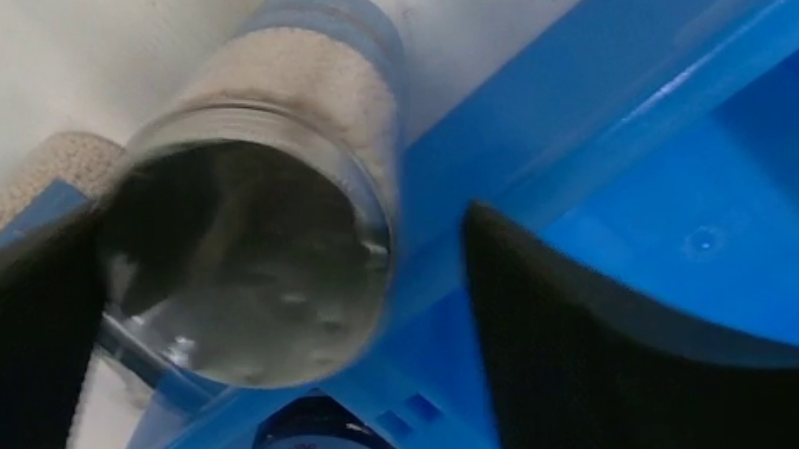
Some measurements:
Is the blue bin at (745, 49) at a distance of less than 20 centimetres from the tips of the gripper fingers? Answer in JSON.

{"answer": true}

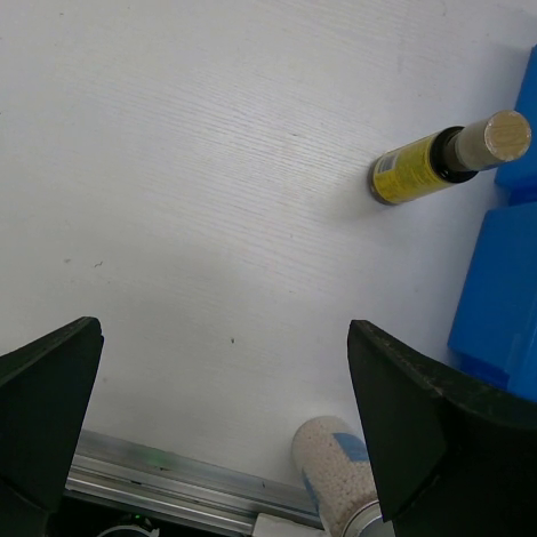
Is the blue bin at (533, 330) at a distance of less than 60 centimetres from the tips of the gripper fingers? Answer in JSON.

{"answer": true}

